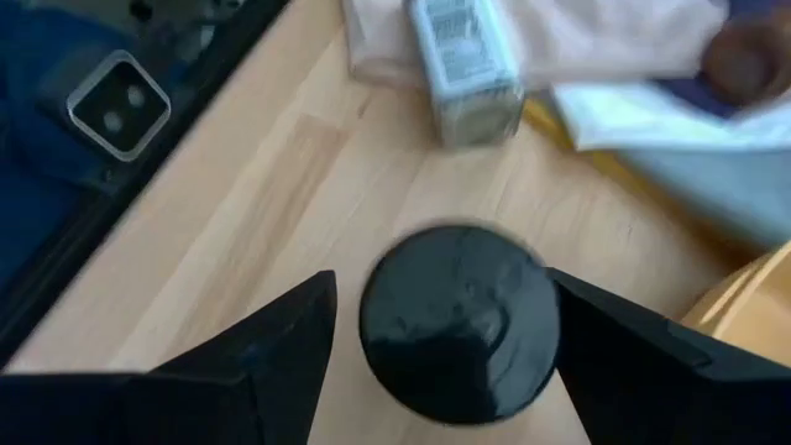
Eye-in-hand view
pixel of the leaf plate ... No leaf plate in this image.
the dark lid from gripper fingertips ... 2.5 cm.
